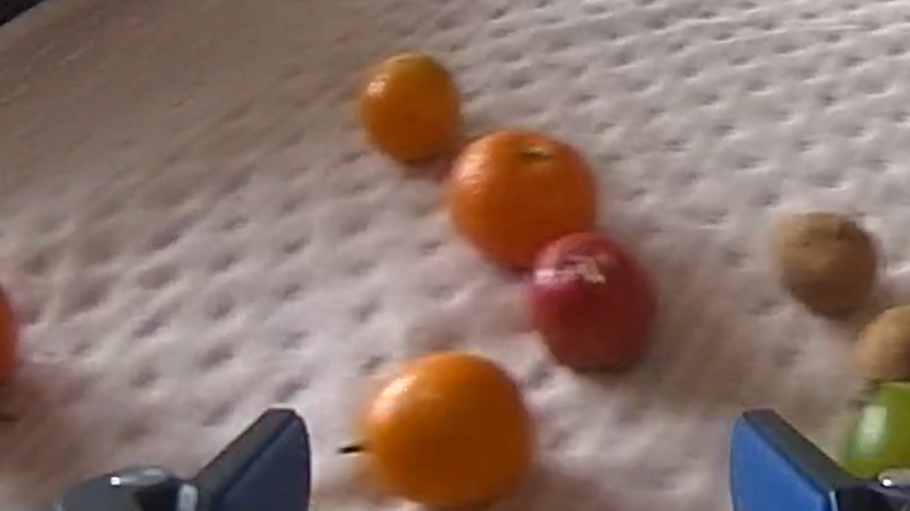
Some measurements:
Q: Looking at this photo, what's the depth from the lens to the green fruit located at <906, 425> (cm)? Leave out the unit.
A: 18.5
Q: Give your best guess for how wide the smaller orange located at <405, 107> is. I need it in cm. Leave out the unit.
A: 3.0
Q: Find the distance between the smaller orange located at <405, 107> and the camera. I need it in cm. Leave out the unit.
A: 30.8
